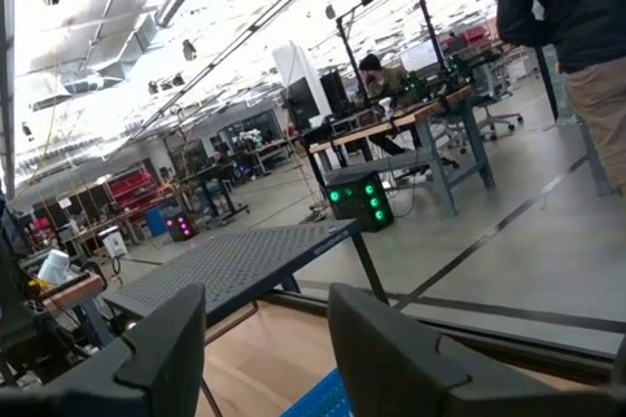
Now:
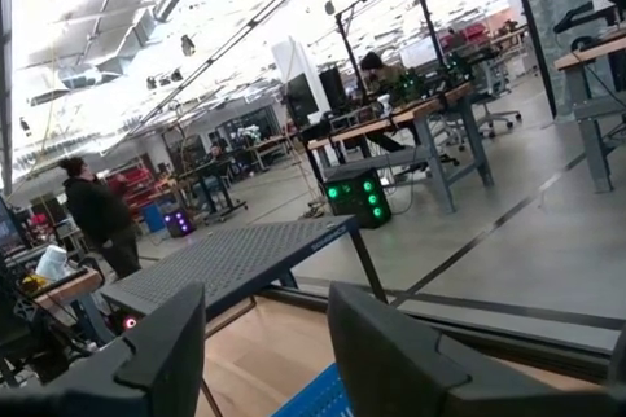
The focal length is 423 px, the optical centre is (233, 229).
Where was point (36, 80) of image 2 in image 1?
[39, 86]
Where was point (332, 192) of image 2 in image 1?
[334, 195]
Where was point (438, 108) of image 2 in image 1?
[439, 111]
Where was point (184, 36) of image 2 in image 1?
[186, 41]
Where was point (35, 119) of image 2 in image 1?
[37, 124]
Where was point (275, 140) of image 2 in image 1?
[276, 144]
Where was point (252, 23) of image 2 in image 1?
[252, 28]
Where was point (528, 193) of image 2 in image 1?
[530, 195]
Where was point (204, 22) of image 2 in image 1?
[205, 27]
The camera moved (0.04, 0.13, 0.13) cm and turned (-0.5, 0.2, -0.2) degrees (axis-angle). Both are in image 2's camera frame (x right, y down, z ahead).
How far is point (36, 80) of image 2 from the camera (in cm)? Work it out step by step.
Same point in image 1: (39, 86)
Lens distortion: small
Without the rotation = (39, 86) rotated by (0.5, -0.2, 0.2) degrees = (37, 81)
Parallax in x = 37 − 36 = 1 px, too small to triangulate
Estimated depth ≈ 433.0 cm
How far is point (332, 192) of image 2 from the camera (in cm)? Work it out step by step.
Same point in image 1: (334, 195)
Lens distortion: small
Without the rotation = (334, 195) rotated by (0.5, -0.2, 0.2) degrees = (333, 192)
Parallax in x = 333 − 332 = 1 px, too small to triangulate
Estimated depth ≈ 361.0 cm
